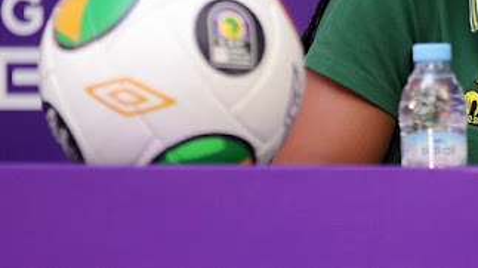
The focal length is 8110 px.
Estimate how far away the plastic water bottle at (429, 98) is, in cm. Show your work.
Edge pixels: (433, 42), (433, 168)
Actual size ≈ 11.0 cm
Size in the image = 168 - 42 = 126 px
Distance from the camera = focal length * actual size / size in the image = 8110 * 11.0 / 126 = 708.0 cm
